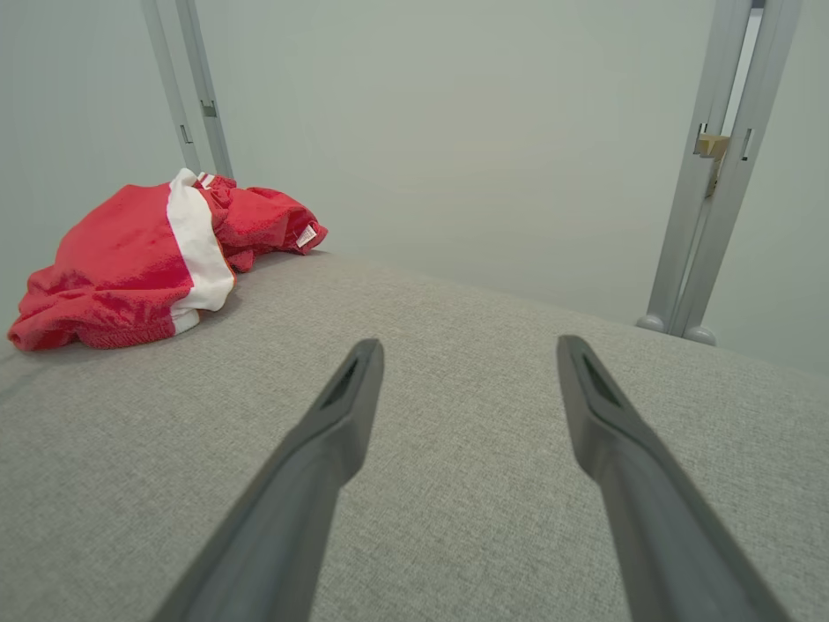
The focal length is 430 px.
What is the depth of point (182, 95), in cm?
89.3
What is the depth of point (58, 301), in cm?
33.4
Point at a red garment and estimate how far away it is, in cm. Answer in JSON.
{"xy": [150, 254], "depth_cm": 35.1}
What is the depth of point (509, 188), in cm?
68.1
